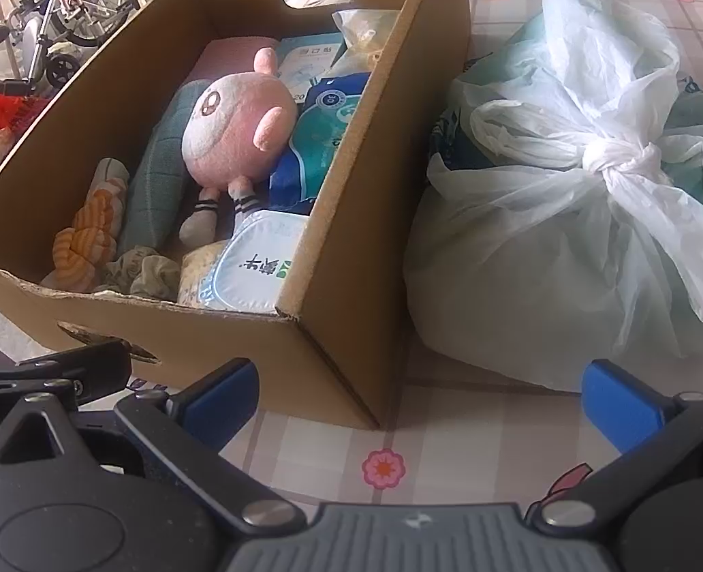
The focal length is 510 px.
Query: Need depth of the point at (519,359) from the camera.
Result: 227 millimeters
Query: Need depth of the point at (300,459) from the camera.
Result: 262 millimeters
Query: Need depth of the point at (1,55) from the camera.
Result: 1920 millimeters
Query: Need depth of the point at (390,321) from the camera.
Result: 243 millimeters
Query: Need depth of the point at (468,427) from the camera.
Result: 246 millimeters
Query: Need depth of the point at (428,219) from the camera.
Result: 234 millimeters
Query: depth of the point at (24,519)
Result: 54 millimeters
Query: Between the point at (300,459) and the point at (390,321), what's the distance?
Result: 91 millimeters
